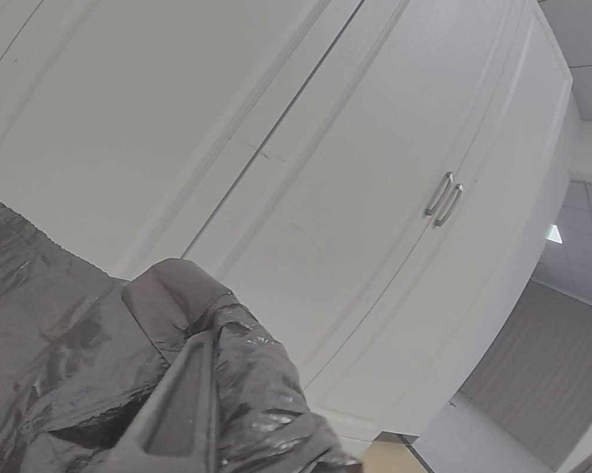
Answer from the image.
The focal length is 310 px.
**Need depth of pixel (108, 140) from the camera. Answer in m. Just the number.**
0.354

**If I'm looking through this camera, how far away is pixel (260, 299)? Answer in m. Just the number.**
0.538

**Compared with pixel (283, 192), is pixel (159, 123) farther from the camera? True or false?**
false

